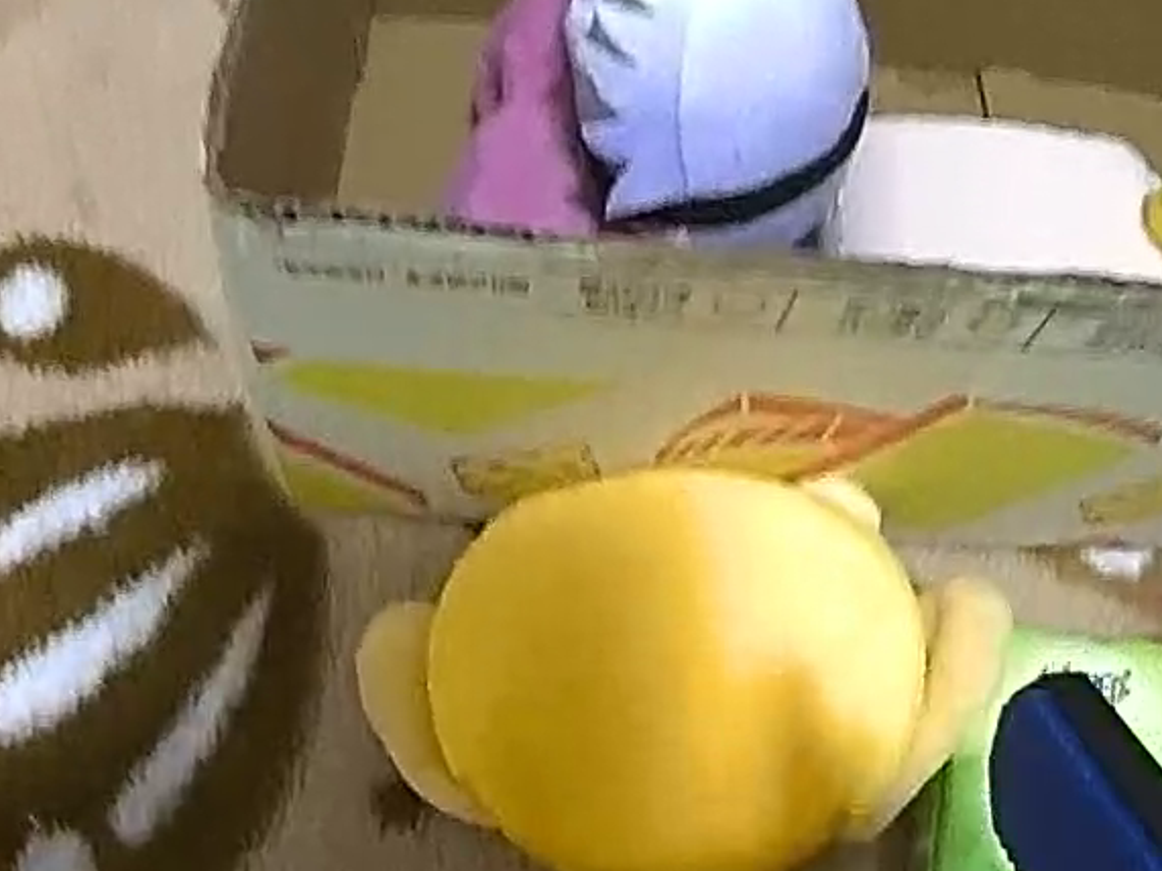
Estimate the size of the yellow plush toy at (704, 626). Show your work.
Physical size ≈ 8.1 cm
Edge pixels: (535, 858), (811, 482)
Apparent size = sqrt((811 - 535)^2 + (858 - 482)^2) = 466 px
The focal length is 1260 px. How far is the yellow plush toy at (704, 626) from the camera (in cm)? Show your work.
Depth = focal length * physical size / apparent size = 1260 * 8.1 / 466 = 21.9 cm
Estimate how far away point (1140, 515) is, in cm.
24.0
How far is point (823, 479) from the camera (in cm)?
22.9
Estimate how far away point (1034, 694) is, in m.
0.101
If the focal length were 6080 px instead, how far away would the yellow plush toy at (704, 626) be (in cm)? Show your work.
Depth = focal length * physical size / apparent size = 6080 * 8.1 / 466 = 105.7 cm
